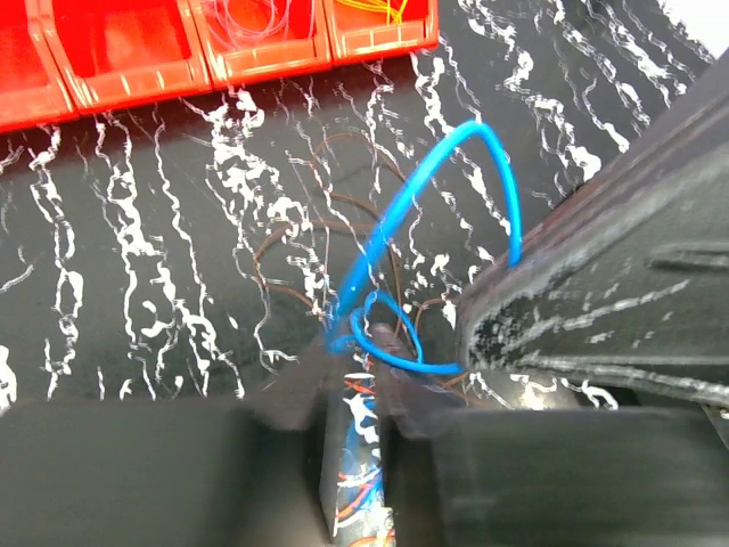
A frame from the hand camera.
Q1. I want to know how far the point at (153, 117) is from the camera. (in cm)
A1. About 43.5 cm.

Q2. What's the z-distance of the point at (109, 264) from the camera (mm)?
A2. About 368 mm.

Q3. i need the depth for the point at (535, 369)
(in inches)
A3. About 3.2 in.

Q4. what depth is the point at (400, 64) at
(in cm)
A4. About 49.7 cm.

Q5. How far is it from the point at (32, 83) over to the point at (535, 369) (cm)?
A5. About 55.0 cm.

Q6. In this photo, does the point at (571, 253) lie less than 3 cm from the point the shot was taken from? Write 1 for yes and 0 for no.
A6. 0

